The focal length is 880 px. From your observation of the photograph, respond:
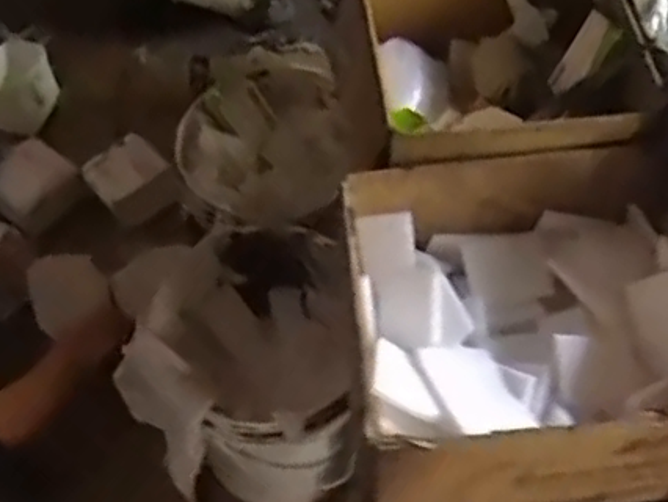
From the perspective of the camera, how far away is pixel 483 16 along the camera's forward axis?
111.5 cm

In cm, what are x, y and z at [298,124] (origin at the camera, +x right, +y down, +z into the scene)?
(-5.8, -20.8, 145.1)

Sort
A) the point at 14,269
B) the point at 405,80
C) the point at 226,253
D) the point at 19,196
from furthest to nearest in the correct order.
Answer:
1. the point at 19,196
2. the point at 14,269
3. the point at 226,253
4. the point at 405,80

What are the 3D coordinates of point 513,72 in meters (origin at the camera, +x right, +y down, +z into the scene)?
(0.224, -0.222, 1.088)

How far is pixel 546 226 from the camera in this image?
1015 mm

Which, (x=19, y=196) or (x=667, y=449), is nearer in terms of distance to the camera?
(x=667, y=449)

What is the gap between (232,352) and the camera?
1.312 metres

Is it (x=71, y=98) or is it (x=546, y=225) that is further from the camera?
(x=71, y=98)

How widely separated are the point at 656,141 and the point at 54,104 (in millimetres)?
1328

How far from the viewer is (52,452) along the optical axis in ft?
4.649

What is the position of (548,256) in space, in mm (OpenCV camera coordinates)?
(250, 6, 1020)

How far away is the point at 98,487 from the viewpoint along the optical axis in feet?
4.697

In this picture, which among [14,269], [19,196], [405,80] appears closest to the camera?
[405,80]

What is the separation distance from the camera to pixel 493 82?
1.109 metres

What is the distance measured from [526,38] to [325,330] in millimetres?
584

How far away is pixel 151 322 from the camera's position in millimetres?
1245

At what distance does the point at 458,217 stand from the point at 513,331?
14.8 centimetres

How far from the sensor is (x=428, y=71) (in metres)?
1.131

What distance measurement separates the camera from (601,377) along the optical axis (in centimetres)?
88.7

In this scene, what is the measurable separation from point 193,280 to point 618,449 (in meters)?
0.711

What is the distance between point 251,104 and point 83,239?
441 millimetres

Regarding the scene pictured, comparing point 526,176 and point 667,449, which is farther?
point 526,176

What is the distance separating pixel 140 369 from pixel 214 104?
1.531 feet
